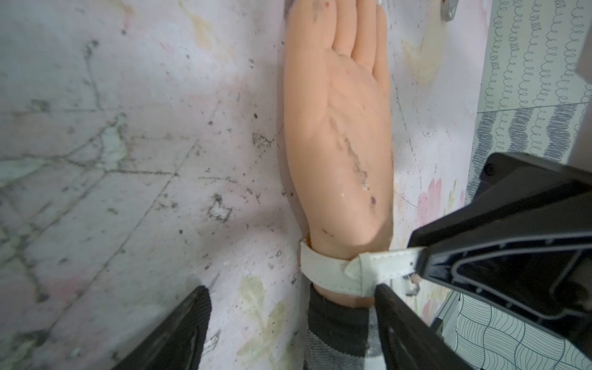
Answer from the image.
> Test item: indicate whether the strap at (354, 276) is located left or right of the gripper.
right
